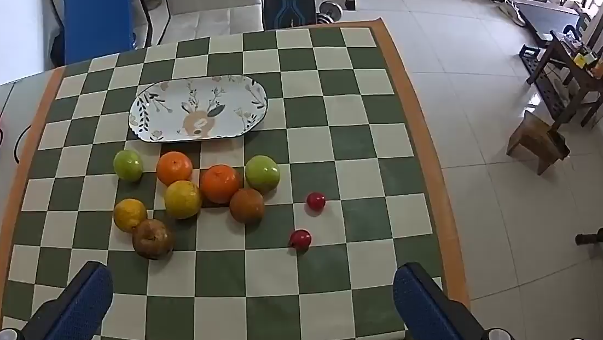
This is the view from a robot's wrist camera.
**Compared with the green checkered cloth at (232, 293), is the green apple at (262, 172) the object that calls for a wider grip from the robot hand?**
no

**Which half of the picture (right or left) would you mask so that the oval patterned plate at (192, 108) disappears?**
left

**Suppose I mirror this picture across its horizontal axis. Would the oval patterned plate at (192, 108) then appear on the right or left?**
left

